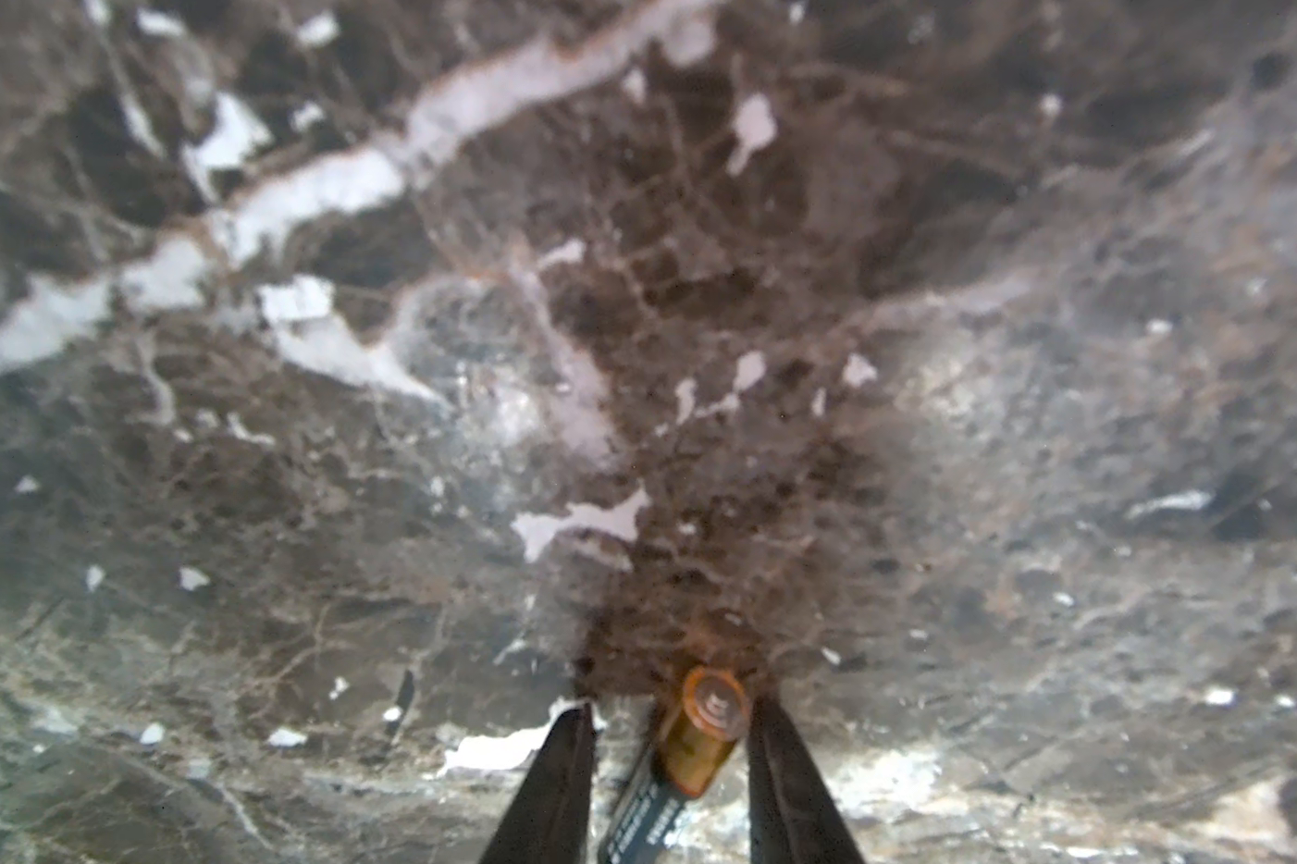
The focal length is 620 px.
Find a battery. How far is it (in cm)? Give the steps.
Location: (703, 726)
Opposite edges: (636, 763), (697, 797)
Size in pixels = sqrt((697 - 636)^2 + (797 - 763)^2) = 70 px
Physical size ≈ 1.0 cm
Depth = focal length * physical size / size in pixels = 620 * 1.0 / 70 = 8.9 cm
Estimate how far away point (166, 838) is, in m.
0.125
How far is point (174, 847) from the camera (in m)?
0.126
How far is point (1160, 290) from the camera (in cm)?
6.3
